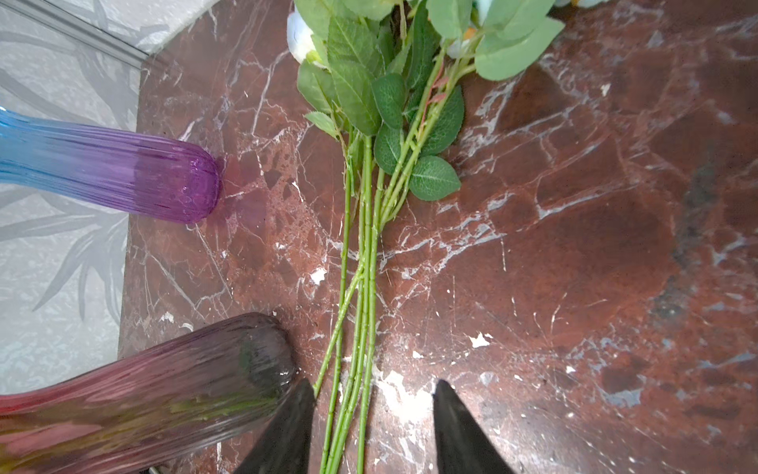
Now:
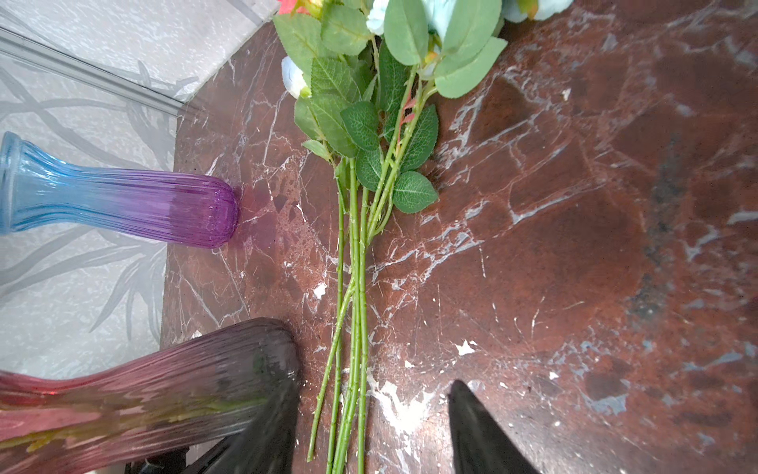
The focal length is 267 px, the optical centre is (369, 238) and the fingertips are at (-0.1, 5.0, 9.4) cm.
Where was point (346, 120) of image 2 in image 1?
[377, 92]
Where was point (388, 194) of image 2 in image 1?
[405, 179]
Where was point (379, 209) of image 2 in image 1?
[396, 194]
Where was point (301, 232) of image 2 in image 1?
[298, 212]
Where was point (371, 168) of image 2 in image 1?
[389, 149]
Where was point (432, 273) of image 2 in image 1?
[448, 263]
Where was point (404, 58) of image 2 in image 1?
[444, 29]
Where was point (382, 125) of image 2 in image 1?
[406, 102]
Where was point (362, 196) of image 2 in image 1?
[377, 179]
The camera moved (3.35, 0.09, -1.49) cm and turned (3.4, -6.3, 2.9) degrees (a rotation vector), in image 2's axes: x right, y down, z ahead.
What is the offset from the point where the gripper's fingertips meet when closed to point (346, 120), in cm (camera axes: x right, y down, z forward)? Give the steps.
Match in image 1: (377, 92)
Lens distortion: small
Corrected for the turn = (377, 92) rotated by (-3.4, 6.3, -2.9) degrees = (399, 110)
Shift in x = 399 - 346 = 53 px
Pixels from centre = 399 - 369 = 30 px
Depth = (focal length * move right - pixels from centre * move ahead) / shift = (267 * 3.35 - 30 * (-1.49)) / 53 = (894.45 - (-44.7)) / 53 = 939.15 / 53 = 17.7 cm
Right of the camera: about -1.5 cm
Down from the camera: about -7.4 cm
From the fingertips = (right, down, depth) - fingertips = (-1.5, -7.4, 17.7) - (-0.1, 5.0, 9.4) = (-1.4, -12.4, 8.3) cm
Between the fingers? no
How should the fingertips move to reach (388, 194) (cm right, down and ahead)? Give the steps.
Match in image 1: (405, 179)
Lens distortion: small
Corrected for the turn = (405, 179) rotated by (-3.4, 6.3, -2.9) degrees = (432, 192)
Shift in x = 432 - 388 = 44 px
Pixels from centre = 432 - 369 = 63 px
Depth = (focal length * move right - pixels from centre * move ahead) / shift = (267 * 3.35 - 63 * (-1.49)) / 44 = (894.45 - (-93.87)) / 44 = 988.32 / 44 = 22.5 cm
Right of the camera: about 1.6 cm
Down from the camera: about -3.5 cm
From the fingertips = (right, down, depth) - fingertips = (1.6, -3.5, 22.5) - (-0.1, 5.0, 9.4) = (1.7, -8.5, 13.1) cm
Between the fingers? no
